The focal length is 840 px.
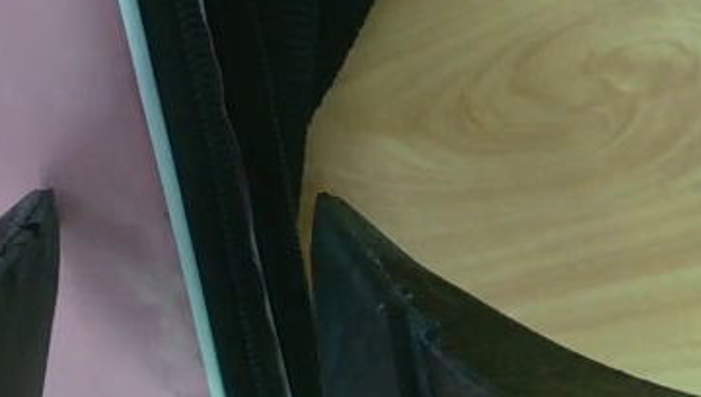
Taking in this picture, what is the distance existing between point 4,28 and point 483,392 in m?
0.095

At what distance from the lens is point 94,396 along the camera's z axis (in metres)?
0.160

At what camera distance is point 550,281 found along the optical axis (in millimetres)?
182

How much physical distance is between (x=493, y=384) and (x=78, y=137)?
0.276 feet

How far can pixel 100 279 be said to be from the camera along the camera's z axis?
0.147m

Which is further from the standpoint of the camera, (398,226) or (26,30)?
(398,226)

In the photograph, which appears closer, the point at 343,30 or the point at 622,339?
the point at 343,30

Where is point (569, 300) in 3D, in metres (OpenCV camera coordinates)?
(0.043, 0.020, 0.183)

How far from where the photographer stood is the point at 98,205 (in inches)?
5.49

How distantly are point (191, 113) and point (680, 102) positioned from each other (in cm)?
8.8

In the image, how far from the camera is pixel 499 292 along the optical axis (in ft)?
0.605

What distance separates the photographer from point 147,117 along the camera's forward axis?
0.415ft

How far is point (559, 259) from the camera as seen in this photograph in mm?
179

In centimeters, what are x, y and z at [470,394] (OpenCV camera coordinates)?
(0.9, 1.6, 7.4)

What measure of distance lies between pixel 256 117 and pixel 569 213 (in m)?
0.067

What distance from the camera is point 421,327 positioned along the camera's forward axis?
3.67 inches

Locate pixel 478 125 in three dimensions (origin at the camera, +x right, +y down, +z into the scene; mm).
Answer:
(23, -14, 167)

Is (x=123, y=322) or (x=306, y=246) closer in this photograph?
(x=123, y=322)

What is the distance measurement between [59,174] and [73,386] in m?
0.046

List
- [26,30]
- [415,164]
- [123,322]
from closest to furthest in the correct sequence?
[26,30] → [123,322] → [415,164]

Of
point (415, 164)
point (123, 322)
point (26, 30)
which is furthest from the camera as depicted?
point (415, 164)

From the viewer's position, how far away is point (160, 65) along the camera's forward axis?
123mm

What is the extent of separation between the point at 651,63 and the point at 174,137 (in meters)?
0.086
